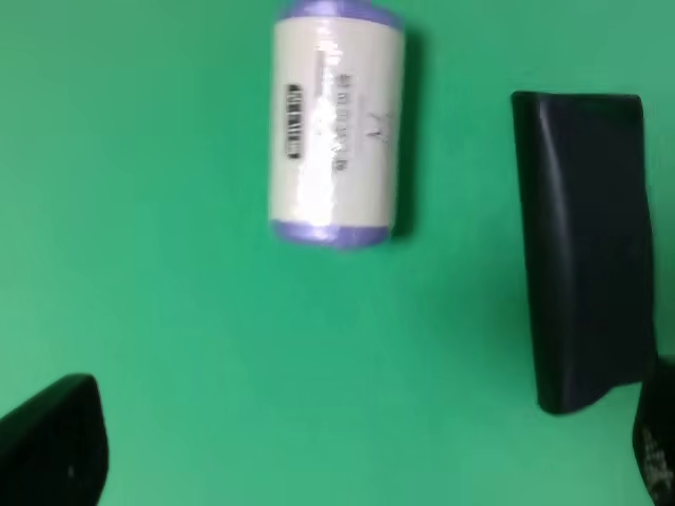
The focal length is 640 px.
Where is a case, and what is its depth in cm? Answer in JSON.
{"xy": [584, 241], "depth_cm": 30.9}
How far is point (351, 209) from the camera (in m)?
0.291
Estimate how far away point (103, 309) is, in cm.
35.4
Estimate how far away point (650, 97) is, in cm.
34.2
